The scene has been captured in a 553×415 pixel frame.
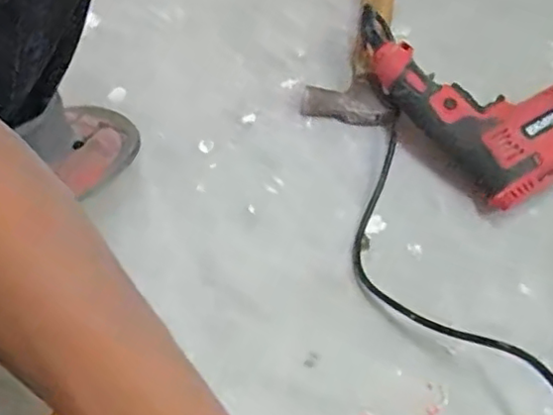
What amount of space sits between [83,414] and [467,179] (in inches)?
16.94

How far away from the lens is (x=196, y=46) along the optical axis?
0.700 metres

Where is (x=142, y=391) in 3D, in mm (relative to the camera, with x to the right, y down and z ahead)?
(-53, 72, 253)

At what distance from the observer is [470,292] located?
568mm

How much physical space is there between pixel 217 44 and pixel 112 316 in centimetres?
48.5

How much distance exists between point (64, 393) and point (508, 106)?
1.581 ft

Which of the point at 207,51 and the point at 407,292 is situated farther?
the point at 207,51

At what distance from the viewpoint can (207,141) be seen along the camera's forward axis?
0.646 meters

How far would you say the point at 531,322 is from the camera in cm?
55.4

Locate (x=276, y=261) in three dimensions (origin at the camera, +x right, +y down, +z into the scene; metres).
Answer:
(0.000, 0.050, 0.593)

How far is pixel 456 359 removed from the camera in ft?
1.779

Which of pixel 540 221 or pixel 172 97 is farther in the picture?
pixel 172 97

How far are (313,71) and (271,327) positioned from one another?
0.903 feet

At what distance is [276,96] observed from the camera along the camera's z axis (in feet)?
2.205

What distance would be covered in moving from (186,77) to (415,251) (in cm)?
30.3

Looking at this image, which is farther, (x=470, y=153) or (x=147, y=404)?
(x=470, y=153)

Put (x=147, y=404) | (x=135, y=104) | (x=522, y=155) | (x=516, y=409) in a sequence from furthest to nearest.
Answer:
(x=135, y=104) → (x=522, y=155) → (x=516, y=409) → (x=147, y=404)

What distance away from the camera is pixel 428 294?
57.5 cm

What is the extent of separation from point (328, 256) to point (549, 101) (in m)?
0.251

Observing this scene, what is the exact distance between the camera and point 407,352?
21.69 inches

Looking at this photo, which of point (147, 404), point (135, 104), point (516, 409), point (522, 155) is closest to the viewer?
point (147, 404)

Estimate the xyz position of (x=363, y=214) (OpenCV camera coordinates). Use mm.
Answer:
(81, 6, 591)

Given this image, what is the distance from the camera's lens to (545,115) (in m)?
0.570
